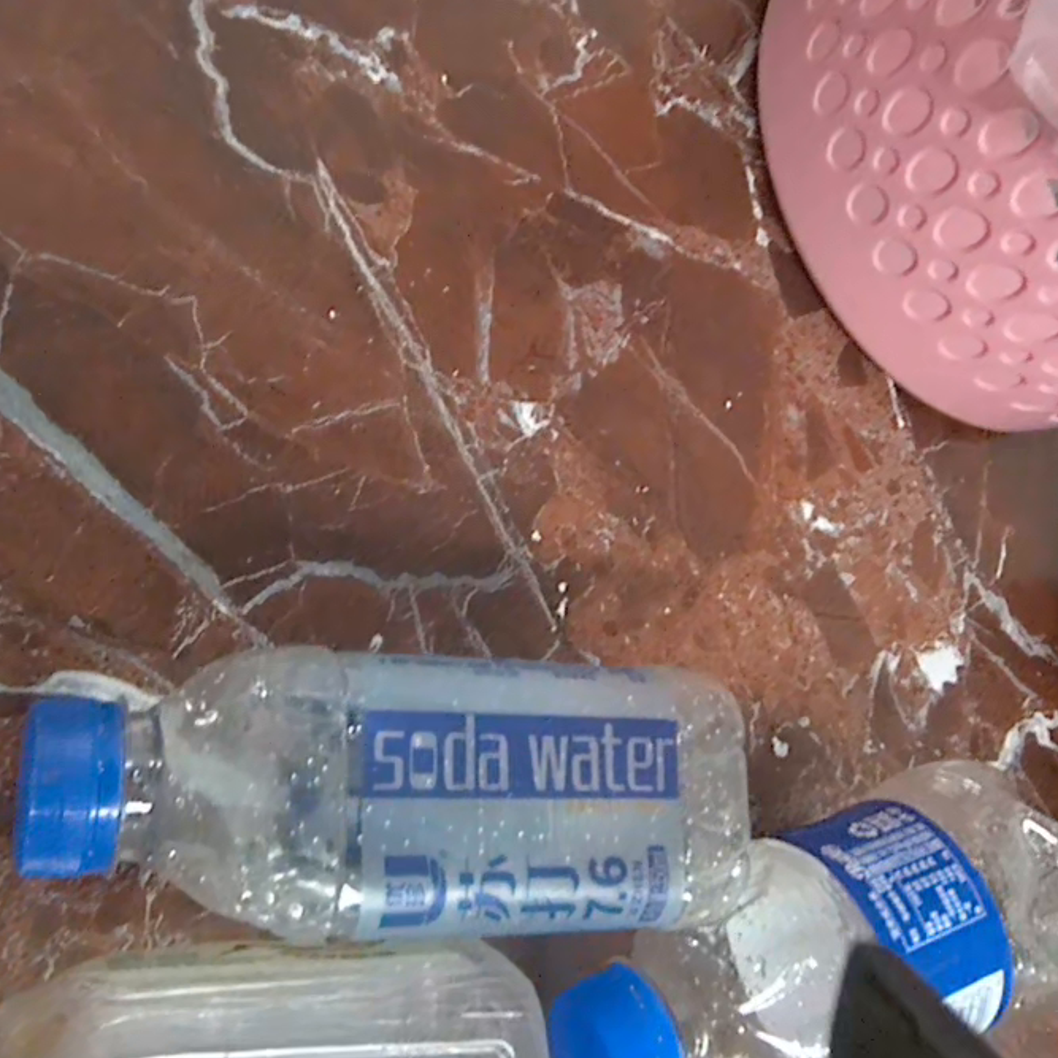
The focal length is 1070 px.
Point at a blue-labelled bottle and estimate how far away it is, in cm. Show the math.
Position in the image: (356, 798)
Endpoints: (19, 796), (746, 796)
Size in the image = 746 - 19 = 727 px
True size ≈ 15.7 cm
Distance from the camera = focal length * true size / size in the image = 1070 * 15.7 / 727 = 23.1 cm
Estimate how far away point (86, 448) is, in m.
0.258
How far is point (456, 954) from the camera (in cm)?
21.9
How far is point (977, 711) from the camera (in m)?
0.365
